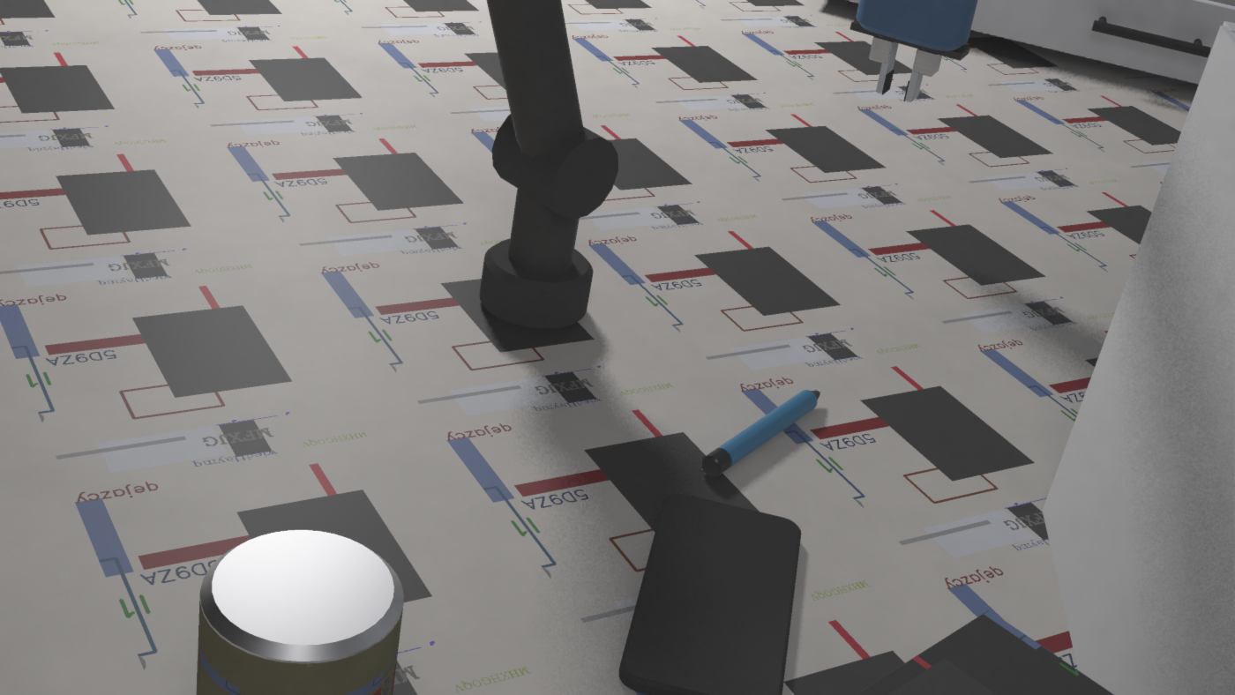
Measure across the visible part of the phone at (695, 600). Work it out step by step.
True size ≈ 7.5 cm
Opposite edges: (640, 588), (790, 623)
Size in the image = √((790 − 640)² + (623 − 588)²) = 154 px
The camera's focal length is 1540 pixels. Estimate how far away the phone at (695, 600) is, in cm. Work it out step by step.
Depth = focal length × true size / size in the image = 1540 × 7.5 / 154 = 75.0 cm
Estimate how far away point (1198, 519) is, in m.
0.658
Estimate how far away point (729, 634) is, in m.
0.744
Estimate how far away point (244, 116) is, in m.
1.205
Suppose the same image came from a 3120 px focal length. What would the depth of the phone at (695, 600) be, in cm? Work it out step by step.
Depth = focal length × true size / size in the image = 3120 × 7.5 / 154 = 151.9 cm
